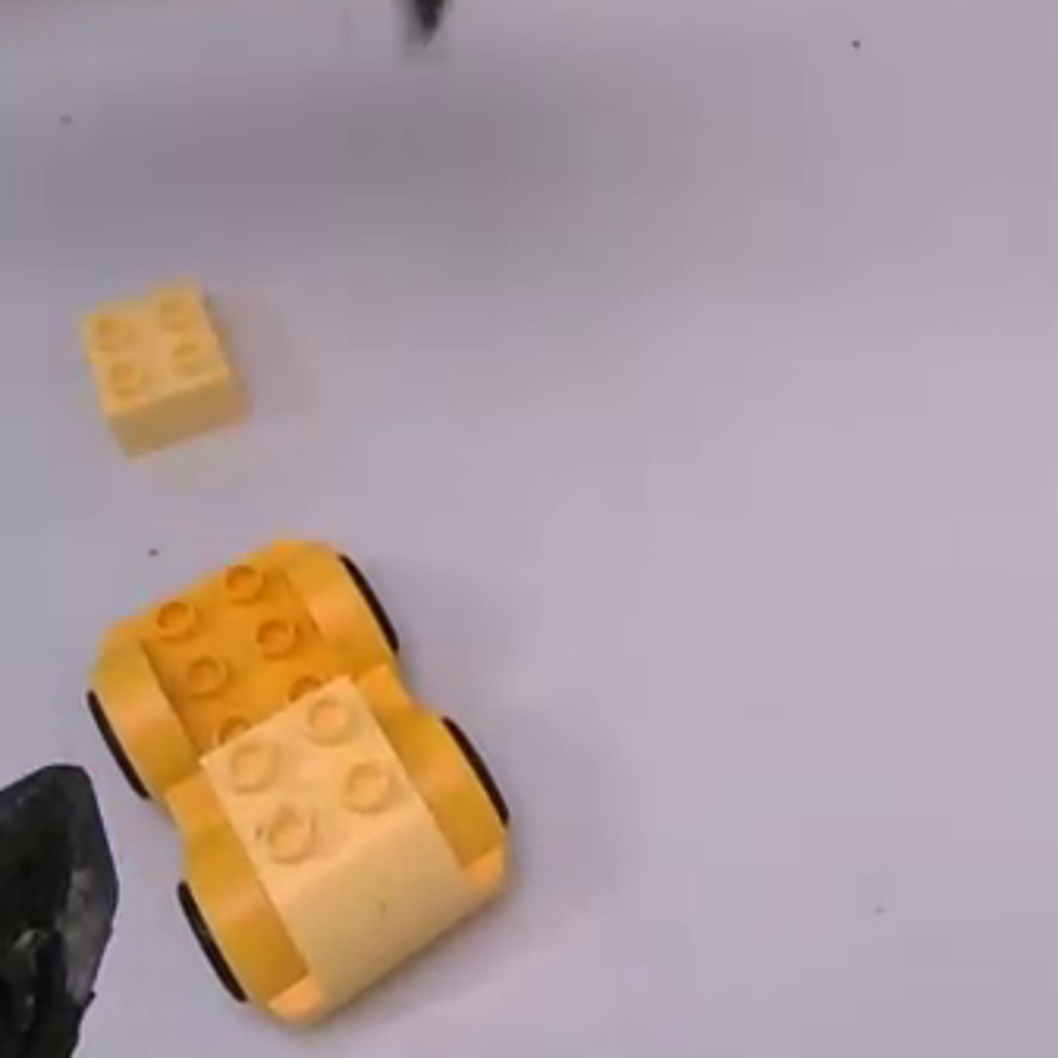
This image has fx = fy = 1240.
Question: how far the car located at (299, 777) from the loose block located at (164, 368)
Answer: 12.6 cm

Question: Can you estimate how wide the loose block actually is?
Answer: 3.3 cm

